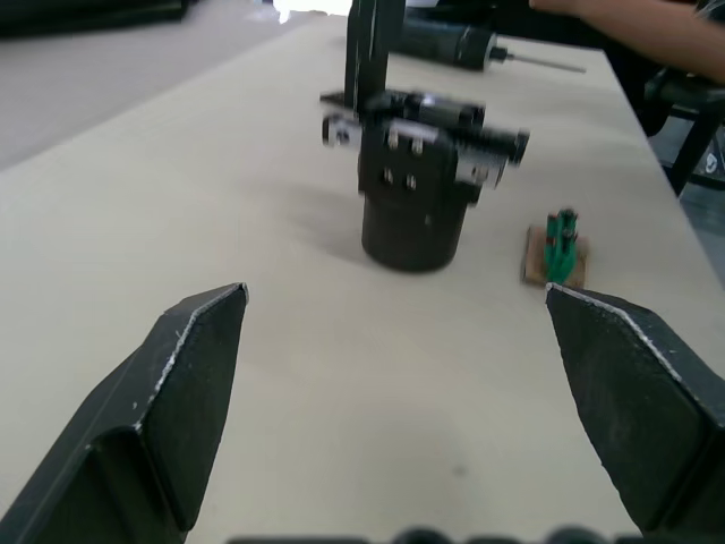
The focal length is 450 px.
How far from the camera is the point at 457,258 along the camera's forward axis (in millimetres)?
227

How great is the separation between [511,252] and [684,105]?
70.3cm

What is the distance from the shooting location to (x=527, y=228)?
0.253m

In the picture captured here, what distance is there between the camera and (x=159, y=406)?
61mm

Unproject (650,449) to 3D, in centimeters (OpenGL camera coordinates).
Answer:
(4.3, -2.7, -6.6)

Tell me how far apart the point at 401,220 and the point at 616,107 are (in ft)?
1.215

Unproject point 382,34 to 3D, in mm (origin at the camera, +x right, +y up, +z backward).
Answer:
(8, 93, -177)

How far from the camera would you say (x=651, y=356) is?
6.7cm

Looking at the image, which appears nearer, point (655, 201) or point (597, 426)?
point (597, 426)

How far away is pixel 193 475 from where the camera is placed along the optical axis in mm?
71

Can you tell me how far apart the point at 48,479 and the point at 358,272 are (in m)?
0.167

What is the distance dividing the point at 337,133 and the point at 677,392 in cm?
16.4

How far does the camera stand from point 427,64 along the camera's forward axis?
0.512 metres

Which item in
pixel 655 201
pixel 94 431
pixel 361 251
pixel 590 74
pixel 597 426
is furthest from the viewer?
pixel 590 74

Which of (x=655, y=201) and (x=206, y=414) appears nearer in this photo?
(x=206, y=414)

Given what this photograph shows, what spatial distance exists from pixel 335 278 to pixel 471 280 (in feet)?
0.214

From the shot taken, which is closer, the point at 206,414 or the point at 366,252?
the point at 206,414

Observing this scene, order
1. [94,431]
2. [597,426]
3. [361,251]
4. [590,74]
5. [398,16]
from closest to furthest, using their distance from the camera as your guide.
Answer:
[94,431] → [597,426] → [398,16] → [361,251] → [590,74]

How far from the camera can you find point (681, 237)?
0.839 feet

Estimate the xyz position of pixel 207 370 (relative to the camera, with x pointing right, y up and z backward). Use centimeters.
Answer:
(-2.6, -1.7, -7.6)

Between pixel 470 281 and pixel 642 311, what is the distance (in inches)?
5.48

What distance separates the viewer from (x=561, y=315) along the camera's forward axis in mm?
96

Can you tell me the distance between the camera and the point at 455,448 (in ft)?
0.472
